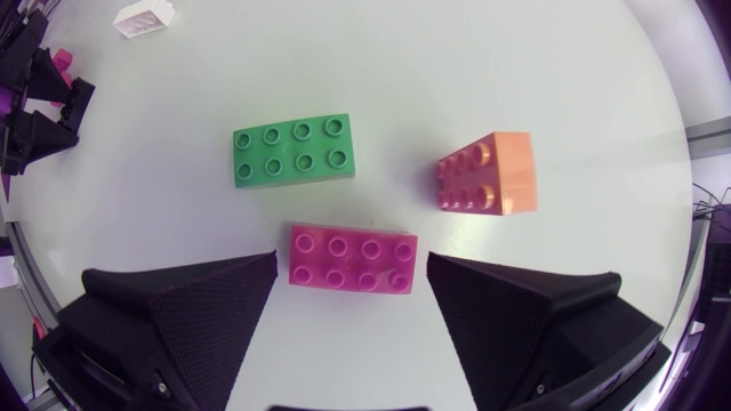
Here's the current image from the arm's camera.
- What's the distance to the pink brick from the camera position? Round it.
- 0.12 metres
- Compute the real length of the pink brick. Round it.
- 0.06 metres
